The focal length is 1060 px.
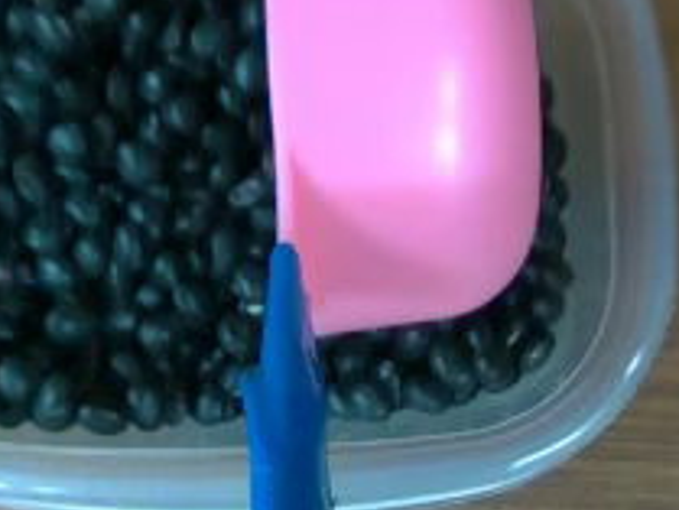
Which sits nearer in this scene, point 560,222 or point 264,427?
point 264,427

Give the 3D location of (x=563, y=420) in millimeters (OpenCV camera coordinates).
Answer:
(38, 28, 182)

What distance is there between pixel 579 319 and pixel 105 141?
3.96 inches

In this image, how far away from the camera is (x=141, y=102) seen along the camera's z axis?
8.44 inches

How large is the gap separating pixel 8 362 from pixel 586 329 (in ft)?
0.355

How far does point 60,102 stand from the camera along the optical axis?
0.208 m

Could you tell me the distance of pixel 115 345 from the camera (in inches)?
8.44

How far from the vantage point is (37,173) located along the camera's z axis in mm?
209

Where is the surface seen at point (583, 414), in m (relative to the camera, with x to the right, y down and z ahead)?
(0.041, 0.027, 0.182)

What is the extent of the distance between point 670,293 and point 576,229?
0.033m

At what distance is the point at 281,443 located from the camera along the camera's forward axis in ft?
0.290

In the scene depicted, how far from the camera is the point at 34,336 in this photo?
0.681 feet

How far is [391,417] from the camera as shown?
219 millimetres

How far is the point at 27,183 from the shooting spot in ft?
0.686

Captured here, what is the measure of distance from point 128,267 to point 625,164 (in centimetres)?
9.9

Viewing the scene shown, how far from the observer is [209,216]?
21.7 centimetres

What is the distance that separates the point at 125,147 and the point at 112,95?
0.011 m

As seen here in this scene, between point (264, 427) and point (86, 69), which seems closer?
point (264, 427)

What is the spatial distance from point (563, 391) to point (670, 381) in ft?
0.245

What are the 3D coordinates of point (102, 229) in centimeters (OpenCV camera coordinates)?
(-4.8, -0.5, 21.3)
